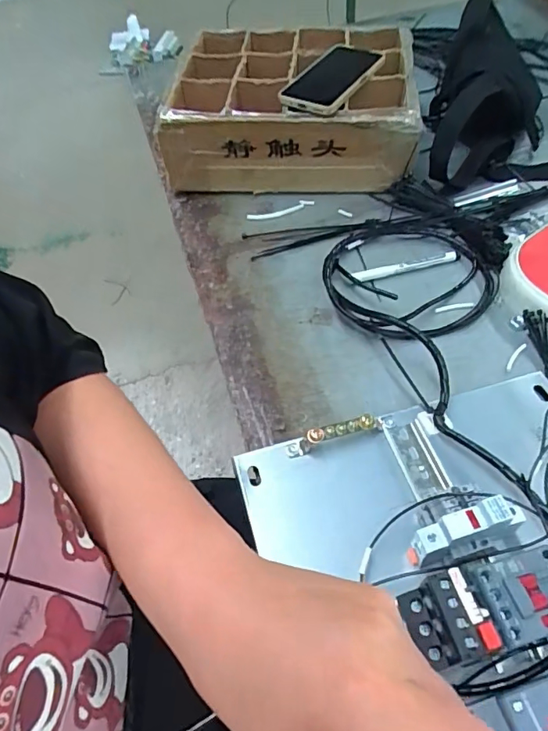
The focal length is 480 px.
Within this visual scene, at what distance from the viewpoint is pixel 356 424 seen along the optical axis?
42.6 cm

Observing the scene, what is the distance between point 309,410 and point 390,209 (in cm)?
32.0

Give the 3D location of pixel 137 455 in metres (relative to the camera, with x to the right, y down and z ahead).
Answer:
(-0.076, 0.051, 0.273)

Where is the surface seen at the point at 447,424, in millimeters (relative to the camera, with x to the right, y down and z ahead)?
(156, 53, 426)

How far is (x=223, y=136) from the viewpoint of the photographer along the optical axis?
620mm

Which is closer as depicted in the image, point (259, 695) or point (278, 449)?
point (259, 695)

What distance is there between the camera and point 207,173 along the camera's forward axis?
66.7 cm

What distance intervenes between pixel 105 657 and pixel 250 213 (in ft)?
1.793

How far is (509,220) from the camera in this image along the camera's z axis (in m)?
0.615

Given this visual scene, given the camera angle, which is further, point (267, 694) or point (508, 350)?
point (508, 350)

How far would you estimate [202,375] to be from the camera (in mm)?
1229

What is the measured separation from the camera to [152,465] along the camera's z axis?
27.0 cm

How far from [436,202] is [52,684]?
626 mm

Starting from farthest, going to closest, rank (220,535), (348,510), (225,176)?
(225,176) > (348,510) > (220,535)

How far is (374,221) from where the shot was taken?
0.624 meters

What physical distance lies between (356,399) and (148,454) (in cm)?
25.2

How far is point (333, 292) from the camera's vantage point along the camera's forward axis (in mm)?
520

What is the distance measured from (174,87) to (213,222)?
23.2cm

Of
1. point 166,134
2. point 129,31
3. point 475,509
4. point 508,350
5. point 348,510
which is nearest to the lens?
point 475,509

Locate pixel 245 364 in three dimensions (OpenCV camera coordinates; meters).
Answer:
(-0.030, 0.000, 0.510)

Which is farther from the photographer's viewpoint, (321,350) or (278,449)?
(321,350)

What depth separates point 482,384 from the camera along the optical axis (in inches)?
18.47

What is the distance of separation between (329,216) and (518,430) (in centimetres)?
36.8
